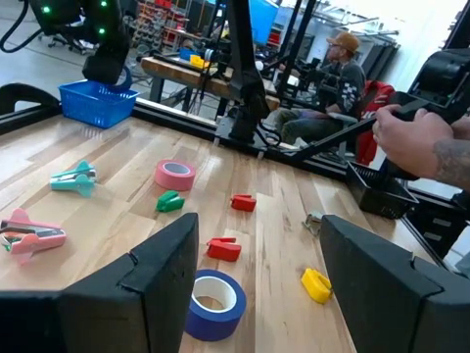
Prompt: up or down in the cam view to aim at the pink staple remover at [31, 235]
Response: down

Prompt: how much further forward from the jaw tips to the pink staple remover at [31, 235]
[inches]
Response: 6.8

Prompt: Operator question: is the pink staple remover at [31, 235] to the gripper's left in this view? (Y/N)
Response: Y

